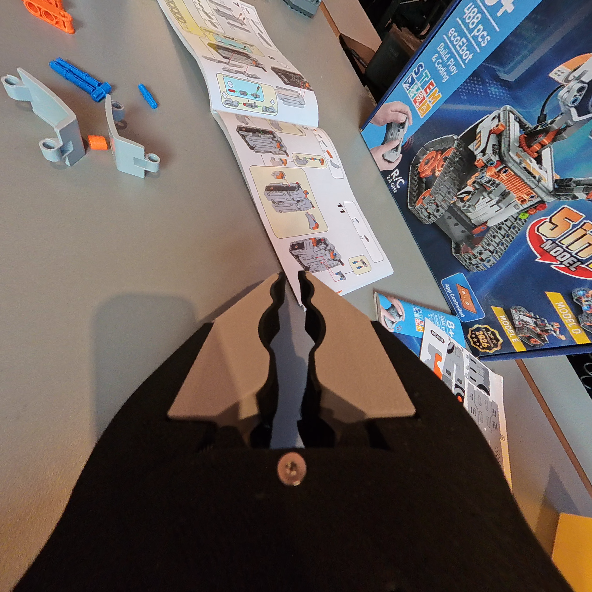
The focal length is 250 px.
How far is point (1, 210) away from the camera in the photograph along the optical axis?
0.397ft

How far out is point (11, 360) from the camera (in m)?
0.10

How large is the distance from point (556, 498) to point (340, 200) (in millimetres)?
385

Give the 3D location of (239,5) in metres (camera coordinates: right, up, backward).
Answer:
(-0.065, 0.337, -0.288)

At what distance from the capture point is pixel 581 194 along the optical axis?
0.19m

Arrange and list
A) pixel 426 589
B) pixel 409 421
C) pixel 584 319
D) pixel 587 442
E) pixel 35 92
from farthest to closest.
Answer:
1. pixel 587 442
2. pixel 584 319
3. pixel 35 92
4. pixel 409 421
5. pixel 426 589

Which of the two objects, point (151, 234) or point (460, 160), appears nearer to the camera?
point (151, 234)

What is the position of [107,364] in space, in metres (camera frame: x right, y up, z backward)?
(-0.091, -0.033, -0.120)

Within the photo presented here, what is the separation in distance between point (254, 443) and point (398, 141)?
336 mm

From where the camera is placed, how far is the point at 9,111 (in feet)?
0.45

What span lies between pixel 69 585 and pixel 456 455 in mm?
73

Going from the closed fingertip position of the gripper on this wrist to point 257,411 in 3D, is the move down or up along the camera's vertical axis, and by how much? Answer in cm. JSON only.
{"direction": "down", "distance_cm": 4.6}

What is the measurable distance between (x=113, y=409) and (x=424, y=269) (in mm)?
304

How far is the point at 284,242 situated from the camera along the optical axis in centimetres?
19.9

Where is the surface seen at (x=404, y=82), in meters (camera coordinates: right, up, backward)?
(0.118, 0.233, -0.271)

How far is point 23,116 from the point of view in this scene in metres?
0.14

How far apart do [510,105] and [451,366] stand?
0.764ft

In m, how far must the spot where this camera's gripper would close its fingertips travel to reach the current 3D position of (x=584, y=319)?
0.24

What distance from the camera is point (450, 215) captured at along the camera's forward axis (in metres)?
0.26

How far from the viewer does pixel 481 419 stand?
0.794 ft

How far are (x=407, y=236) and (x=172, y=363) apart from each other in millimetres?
293

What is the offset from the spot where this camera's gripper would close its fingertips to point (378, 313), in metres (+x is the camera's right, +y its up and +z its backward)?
(0.075, -0.028, -0.069)

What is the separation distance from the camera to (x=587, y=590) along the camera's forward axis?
0.632 ft

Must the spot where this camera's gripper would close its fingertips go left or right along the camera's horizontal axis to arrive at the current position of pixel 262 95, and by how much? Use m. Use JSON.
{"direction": "left", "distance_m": 0.030}

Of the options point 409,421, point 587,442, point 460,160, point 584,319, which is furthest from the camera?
point 587,442

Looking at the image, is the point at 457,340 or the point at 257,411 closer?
the point at 257,411

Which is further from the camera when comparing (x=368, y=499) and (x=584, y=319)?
(x=584, y=319)
